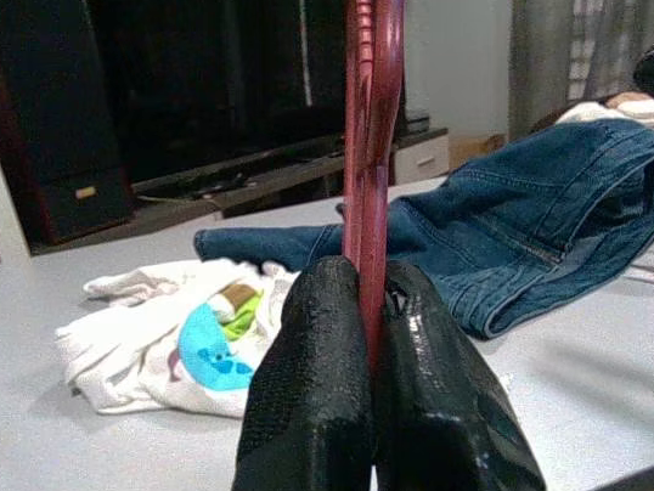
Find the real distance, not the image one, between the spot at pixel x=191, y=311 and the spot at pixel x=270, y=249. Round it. 11 cm
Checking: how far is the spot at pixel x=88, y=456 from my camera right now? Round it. 32 cm
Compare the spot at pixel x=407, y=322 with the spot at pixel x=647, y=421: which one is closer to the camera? the spot at pixel x=407, y=322
